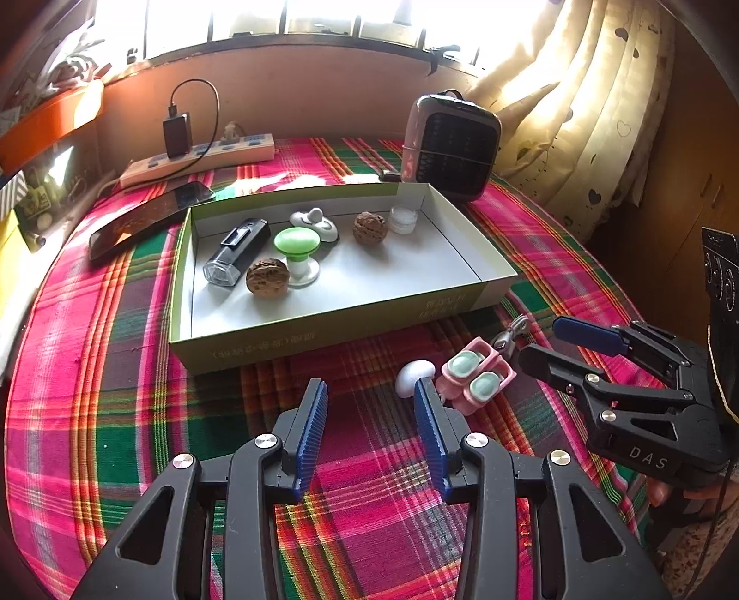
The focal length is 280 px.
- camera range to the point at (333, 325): 15.8 centimetres
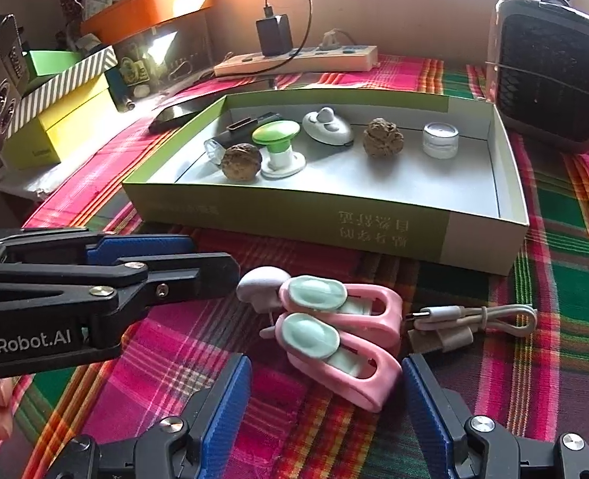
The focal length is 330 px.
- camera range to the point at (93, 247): 13.7 centimetres
